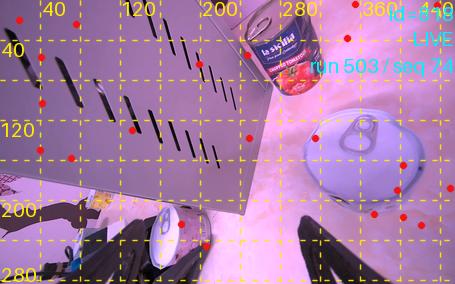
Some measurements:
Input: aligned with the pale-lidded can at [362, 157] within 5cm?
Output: no
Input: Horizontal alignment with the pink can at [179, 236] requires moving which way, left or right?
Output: Left, judging by the image.
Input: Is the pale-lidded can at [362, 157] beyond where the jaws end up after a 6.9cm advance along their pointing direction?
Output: no
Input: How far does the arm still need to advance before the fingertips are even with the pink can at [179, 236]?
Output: 7.6cm ahead.
